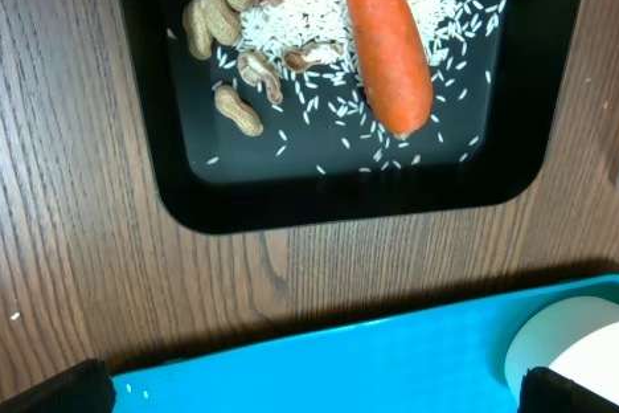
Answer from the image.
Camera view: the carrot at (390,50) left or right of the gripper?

right

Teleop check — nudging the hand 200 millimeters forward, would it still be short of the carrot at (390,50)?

no

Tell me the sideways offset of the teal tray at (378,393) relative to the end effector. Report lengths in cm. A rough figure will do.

right by 5

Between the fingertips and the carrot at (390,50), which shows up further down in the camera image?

the fingertips

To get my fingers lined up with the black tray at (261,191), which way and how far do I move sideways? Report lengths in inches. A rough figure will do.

left by 1

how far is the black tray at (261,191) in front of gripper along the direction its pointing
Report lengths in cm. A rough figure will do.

14

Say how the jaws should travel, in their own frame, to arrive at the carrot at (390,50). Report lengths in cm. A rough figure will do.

right by 3, up by 6, forward by 13

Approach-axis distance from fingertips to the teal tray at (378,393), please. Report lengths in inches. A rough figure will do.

7

